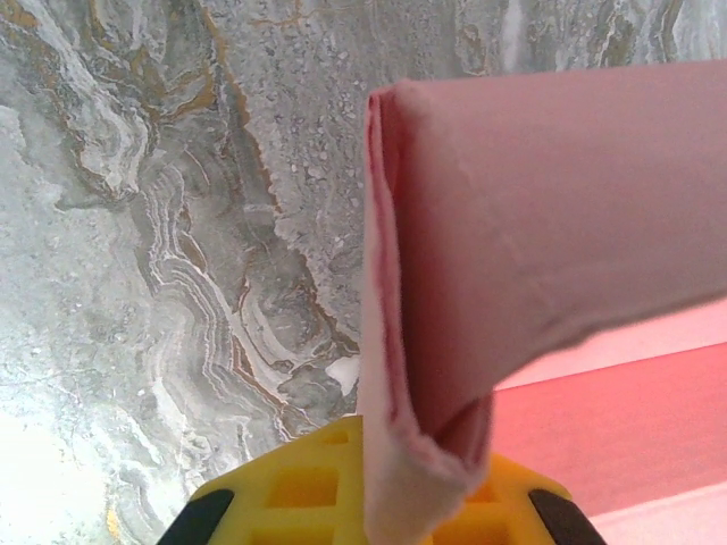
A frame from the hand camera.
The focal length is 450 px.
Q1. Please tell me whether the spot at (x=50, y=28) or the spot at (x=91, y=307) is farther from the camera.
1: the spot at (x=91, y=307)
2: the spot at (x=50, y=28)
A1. 1

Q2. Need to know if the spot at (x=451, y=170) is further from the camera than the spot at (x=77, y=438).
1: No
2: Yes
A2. 1

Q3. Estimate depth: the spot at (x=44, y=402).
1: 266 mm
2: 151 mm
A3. 2

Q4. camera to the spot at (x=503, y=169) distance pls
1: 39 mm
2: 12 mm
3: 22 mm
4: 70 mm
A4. 4

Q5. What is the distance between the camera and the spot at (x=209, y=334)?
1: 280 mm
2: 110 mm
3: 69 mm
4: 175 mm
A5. 4

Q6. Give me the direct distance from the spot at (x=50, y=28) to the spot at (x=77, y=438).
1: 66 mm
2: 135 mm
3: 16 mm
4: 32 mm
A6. 2

